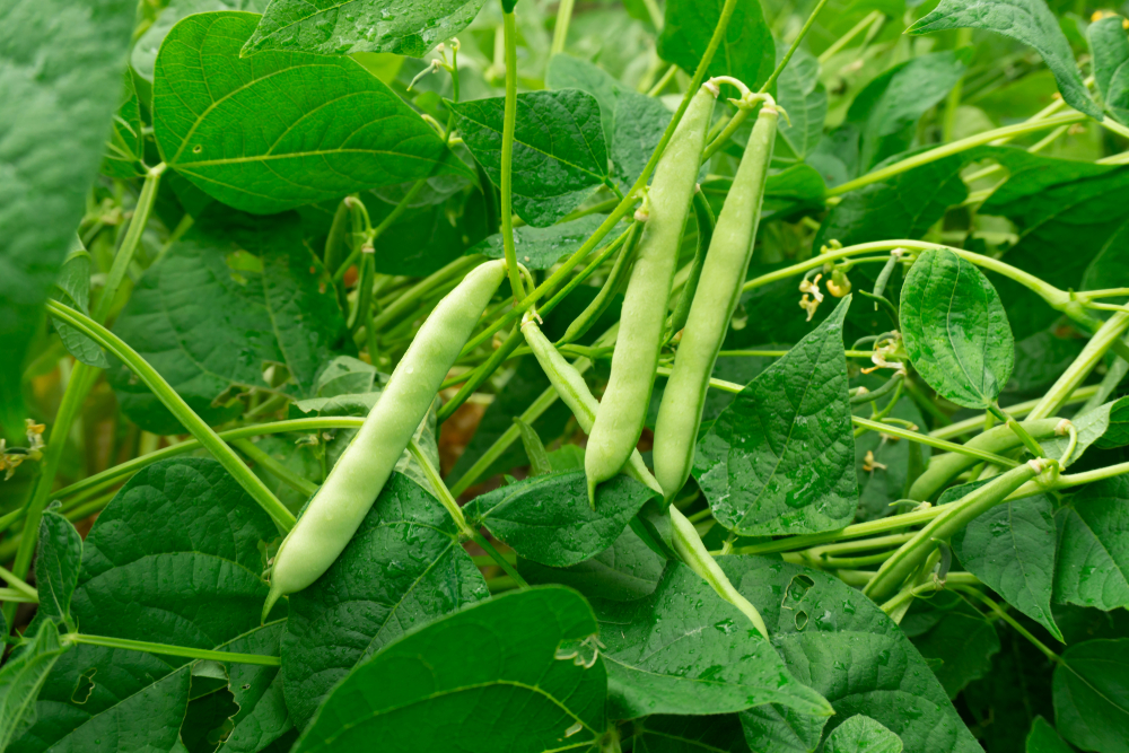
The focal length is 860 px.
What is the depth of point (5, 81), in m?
0.191
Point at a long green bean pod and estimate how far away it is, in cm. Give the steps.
Position in the image: (648, 296)
Edge pixels: (594, 496), (702, 86)
Apparent size = sqrt((702 - 594)^2 + (496 - 86)^2) = 424 px
Real size: about 11.2 cm
Depth = focal length * real size / apparent size = 860 * 11.2 / 424 = 22.7 cm
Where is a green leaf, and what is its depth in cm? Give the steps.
Position in the image: (285, 132)
Edge pixels: (154, 85), (465, 171)
Apparent size = sqrt((465 - 154)^2 + (171 - 85)^2) = 323 px
Real size: about 11.7 cm
Depth = focal length * real size / apparent size = 860 * 11.7 / 323 = 31.2 cm
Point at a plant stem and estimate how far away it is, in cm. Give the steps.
Position in the image: (508, 158)
Edge pixels: (508, 14), (515, 300)
Apparent size = sqrt((515 - 508)^2 + (300 - 14)^2) = 286 px
Real size: about 8.1 cm
Depth = focal length * real size / apparent size = 860 * 8.1 / 286 = 24.4 cm
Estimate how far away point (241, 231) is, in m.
0.354
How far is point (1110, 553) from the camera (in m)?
0.281
